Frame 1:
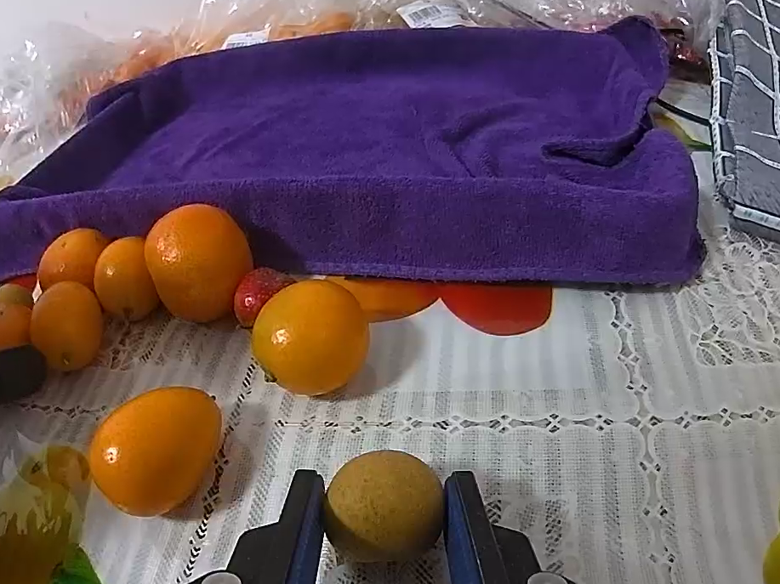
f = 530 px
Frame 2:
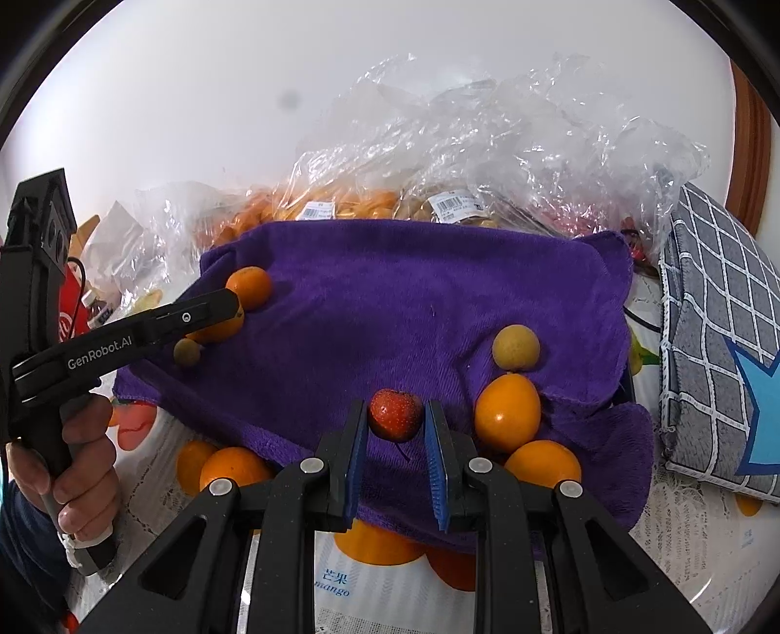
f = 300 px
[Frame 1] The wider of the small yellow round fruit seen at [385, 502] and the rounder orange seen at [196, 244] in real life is the rounder orange.
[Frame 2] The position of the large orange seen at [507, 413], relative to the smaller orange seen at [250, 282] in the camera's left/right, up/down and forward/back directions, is 0.168m right, 0.075m down and 0.105m back.
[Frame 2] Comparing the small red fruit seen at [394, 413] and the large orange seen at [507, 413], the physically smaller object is the small red fruit.
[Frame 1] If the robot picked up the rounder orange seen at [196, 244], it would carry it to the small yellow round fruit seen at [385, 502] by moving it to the right in the frame.
